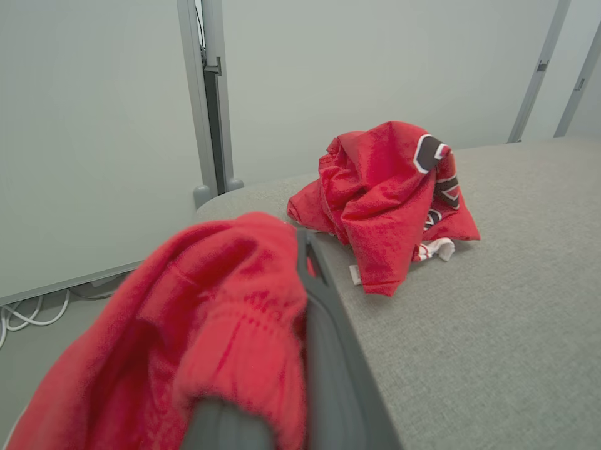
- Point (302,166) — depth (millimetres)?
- 781 mm
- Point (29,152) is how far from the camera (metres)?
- 0.499 m
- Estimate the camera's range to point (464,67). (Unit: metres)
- 0.833 m
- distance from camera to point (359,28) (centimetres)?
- 65.4 cm
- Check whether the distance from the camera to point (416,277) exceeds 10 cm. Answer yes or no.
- Yes
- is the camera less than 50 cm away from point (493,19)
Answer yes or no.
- No
